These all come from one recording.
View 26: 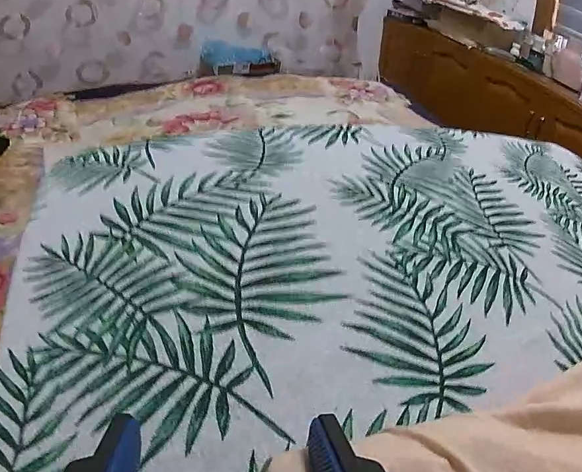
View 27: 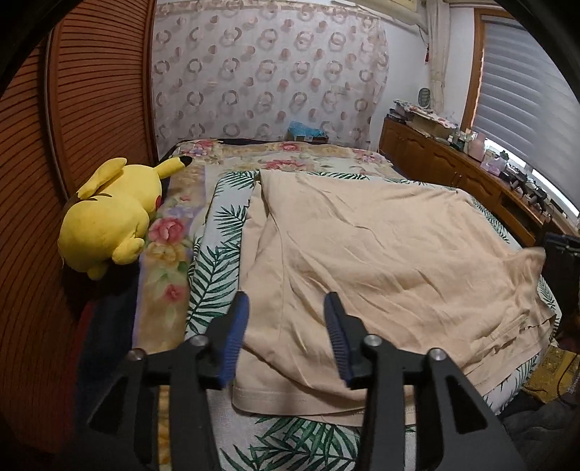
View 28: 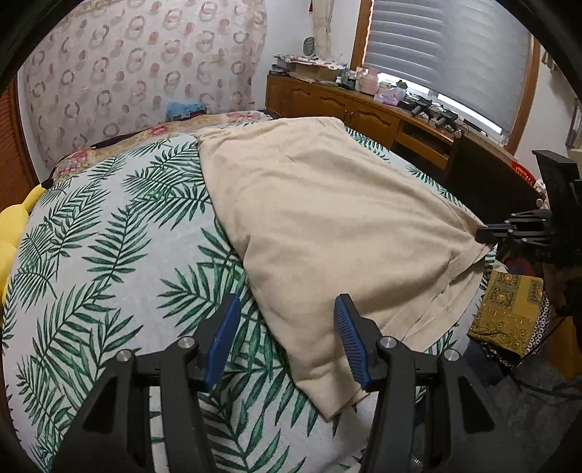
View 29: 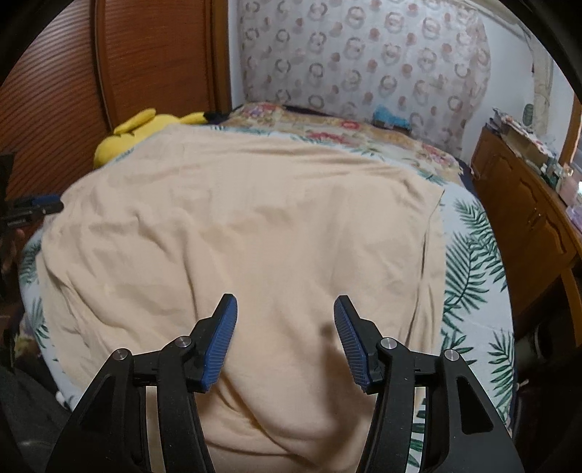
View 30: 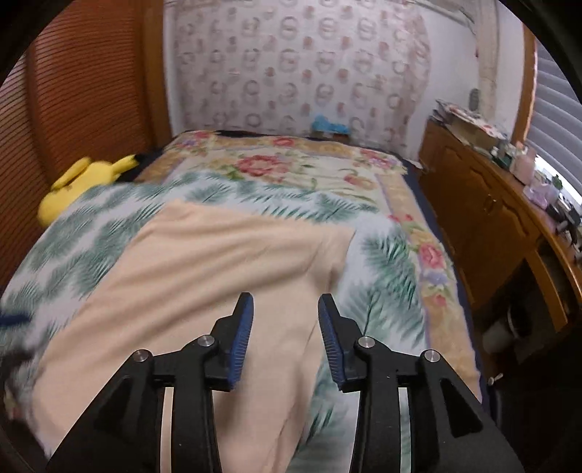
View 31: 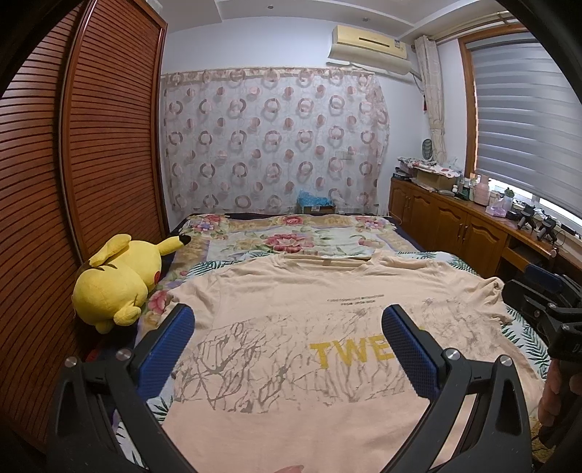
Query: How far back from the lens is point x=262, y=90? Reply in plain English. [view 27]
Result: 166.4 centimetres, roughly.
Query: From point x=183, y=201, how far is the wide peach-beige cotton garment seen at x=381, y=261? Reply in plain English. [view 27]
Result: I get 67.7 centimetres.
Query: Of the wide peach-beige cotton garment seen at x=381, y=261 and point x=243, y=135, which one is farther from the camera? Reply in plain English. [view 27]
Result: That would be point x=243, y=135.
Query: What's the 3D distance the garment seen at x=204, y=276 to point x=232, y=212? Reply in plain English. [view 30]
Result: Estimated: 10.7 centimetres.
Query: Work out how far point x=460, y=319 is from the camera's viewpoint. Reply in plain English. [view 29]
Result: About 14.2 centimetres from the camera.
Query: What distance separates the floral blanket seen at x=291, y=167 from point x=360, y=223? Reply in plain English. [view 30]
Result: Approximately 79.7 centimetres.
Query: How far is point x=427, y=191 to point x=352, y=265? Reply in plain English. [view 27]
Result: 32.5 centimetres or so.
